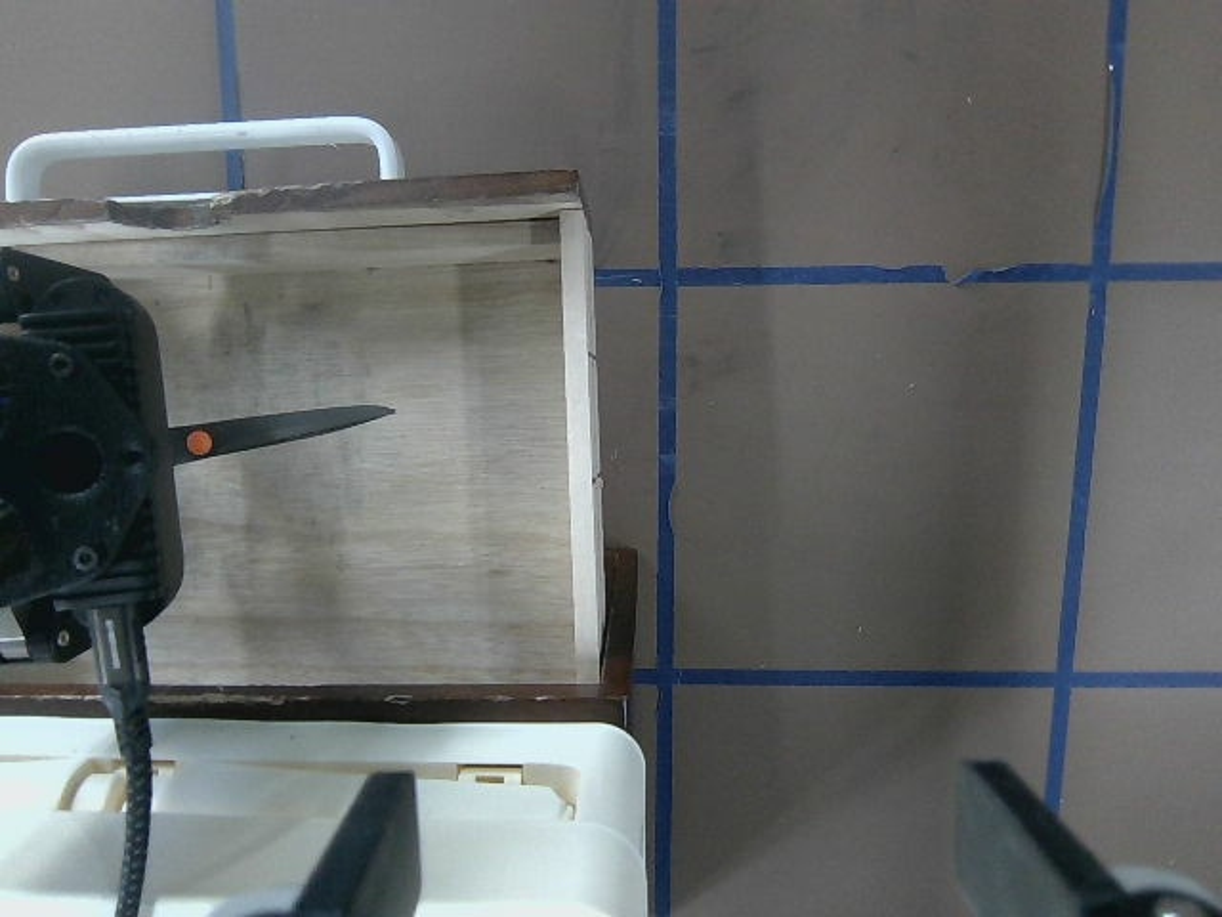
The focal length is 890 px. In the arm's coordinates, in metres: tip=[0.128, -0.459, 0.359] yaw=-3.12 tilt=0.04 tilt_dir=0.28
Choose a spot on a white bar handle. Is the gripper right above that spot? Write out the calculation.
White bar handle: at (41, 151)
Where the gripper would land: (664, 489)
Gap right in the image: about -0.256 m
Gap up in the image: about 0.168 m
Image right, in the arm's axes = (cos(yaw), sin(yaw)) = (cos(-3.12), sin(-3.12)) = (-1.000, -0.022)
Image up, in the arm's axes = (-sin(yaw), cos(yaw)) = (0.022, -1.000)
Move = gap right * image right + gap up * image up = -0.256 * (-1.000, -0.022) + 0.168 * (0.022, -1.000) = (0.260, -0.162) m
Target = tip + move = (0.128, -0.459) + (0.260, -0.162) = (0.388, -0.621) m
Distance to move = sqrt(0.260^2 + (-0.162)^2) = 0.306 m
Lined up (within 0.02 m)? 0.306 >= 0.02, so no
